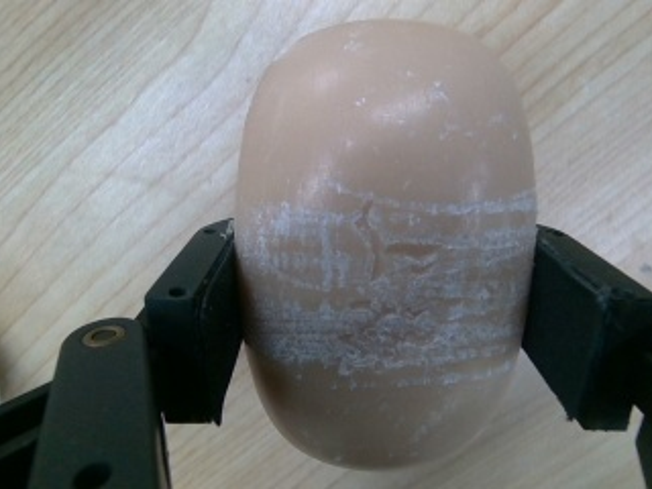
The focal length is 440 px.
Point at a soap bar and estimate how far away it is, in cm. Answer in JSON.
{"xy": [388, 198], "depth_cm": 6.4}
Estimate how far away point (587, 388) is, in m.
0.07
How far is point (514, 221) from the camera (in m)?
0.07
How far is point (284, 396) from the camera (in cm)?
7.7
